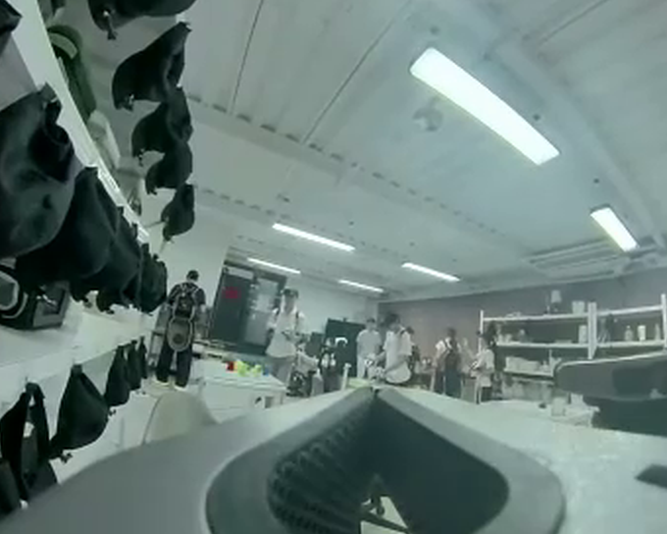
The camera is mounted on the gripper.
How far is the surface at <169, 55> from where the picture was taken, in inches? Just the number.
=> 19.7
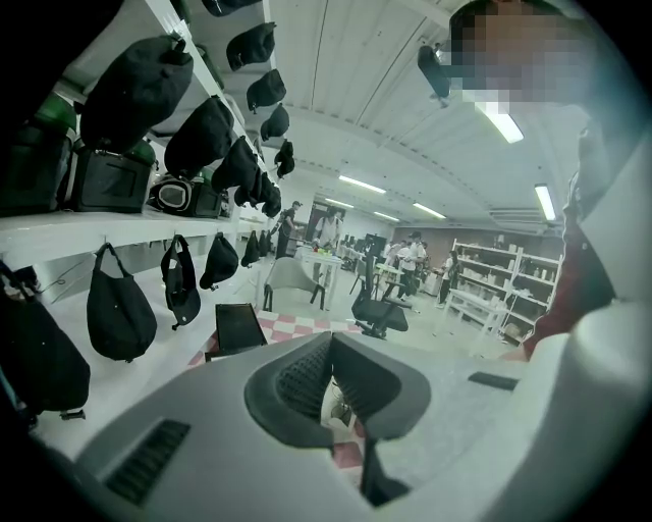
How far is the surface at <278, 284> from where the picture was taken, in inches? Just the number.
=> 50.1
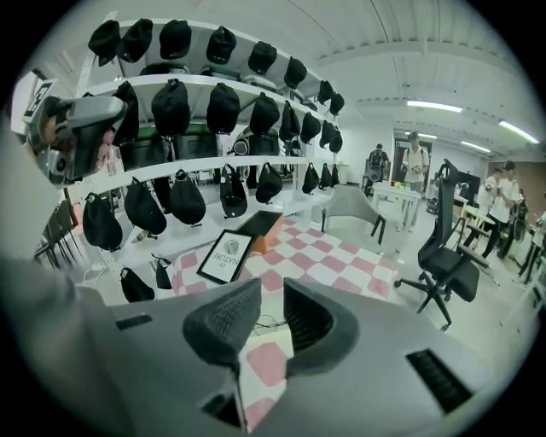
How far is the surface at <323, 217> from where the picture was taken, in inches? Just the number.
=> 40.5
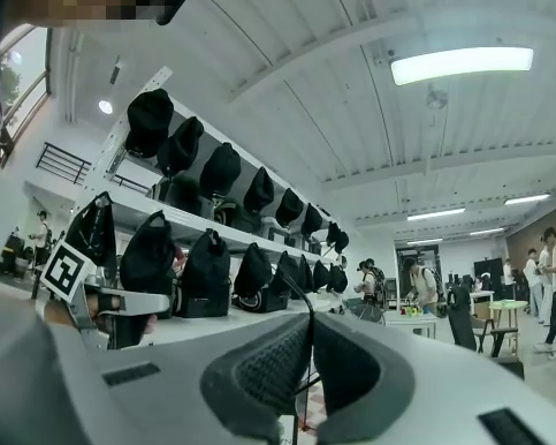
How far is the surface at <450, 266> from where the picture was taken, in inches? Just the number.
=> 120.3
